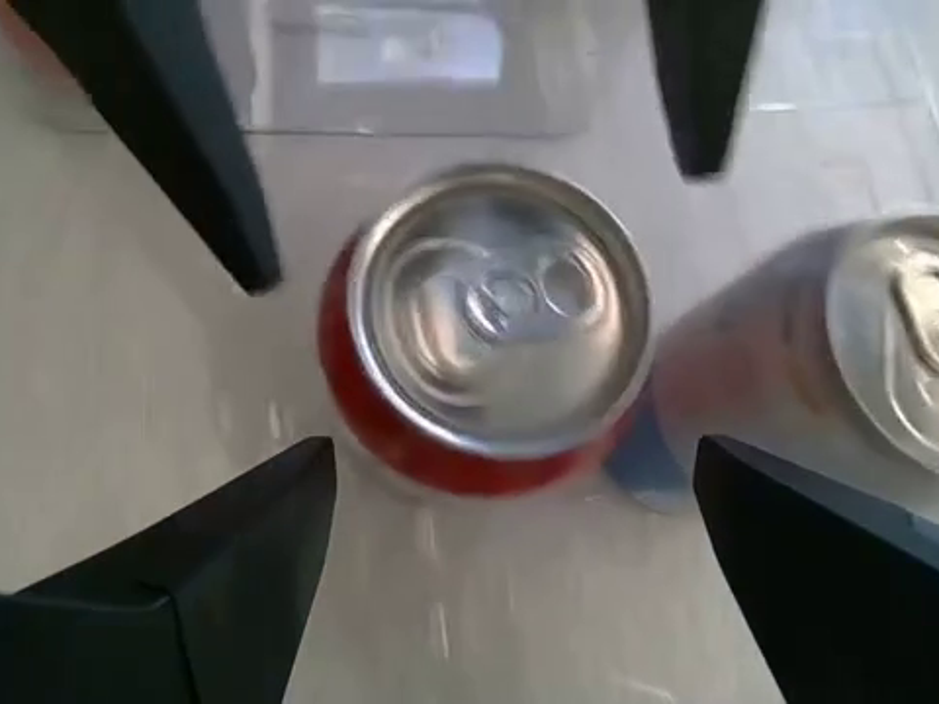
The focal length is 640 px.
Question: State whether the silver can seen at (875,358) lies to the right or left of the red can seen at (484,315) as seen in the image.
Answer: right

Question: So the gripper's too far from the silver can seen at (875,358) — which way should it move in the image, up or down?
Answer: up

